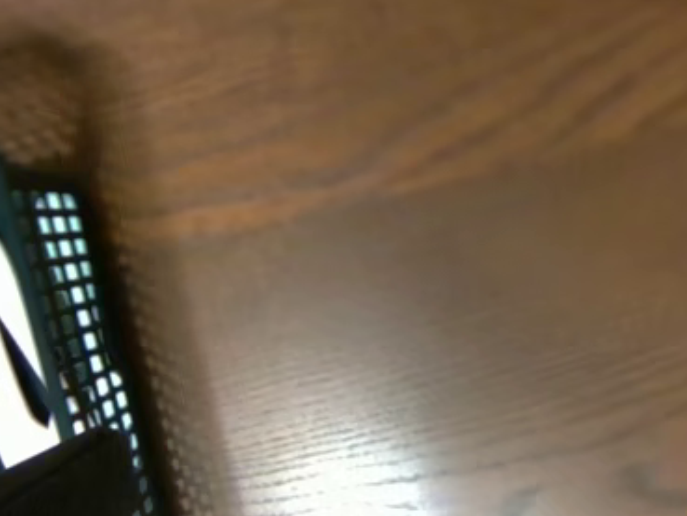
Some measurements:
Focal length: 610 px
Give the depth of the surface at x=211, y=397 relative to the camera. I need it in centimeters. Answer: 36.1 centimeters
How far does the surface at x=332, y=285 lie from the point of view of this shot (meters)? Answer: 0.343 meters
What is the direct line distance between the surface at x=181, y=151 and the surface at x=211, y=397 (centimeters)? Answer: 14.2 centimeters
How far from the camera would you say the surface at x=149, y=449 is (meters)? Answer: 0.364 meters
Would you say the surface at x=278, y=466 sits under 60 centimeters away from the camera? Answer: yes
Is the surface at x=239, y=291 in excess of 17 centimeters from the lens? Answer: yes
